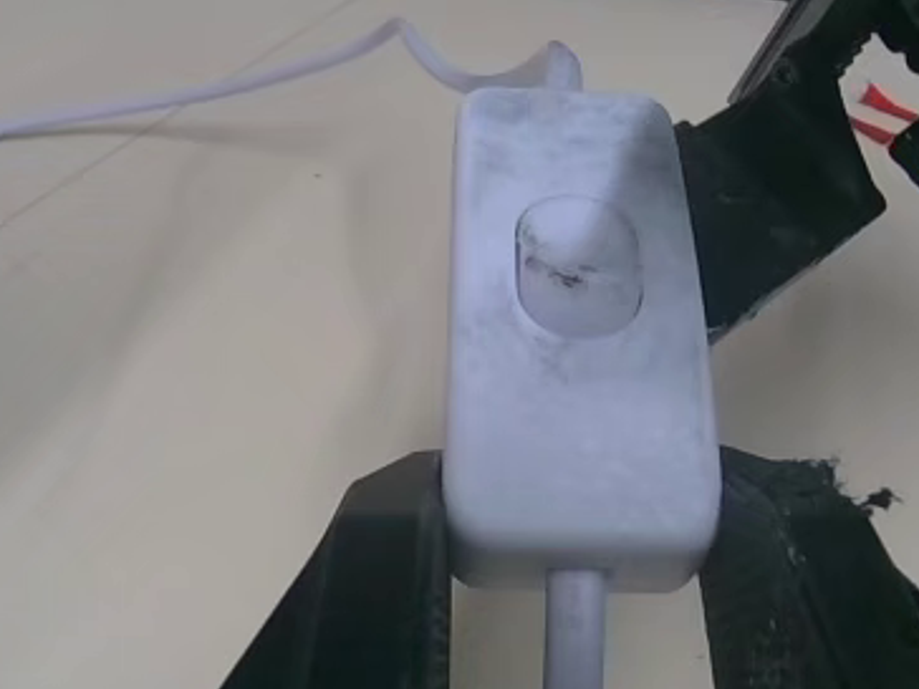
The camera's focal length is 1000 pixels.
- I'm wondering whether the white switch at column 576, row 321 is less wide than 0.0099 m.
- no
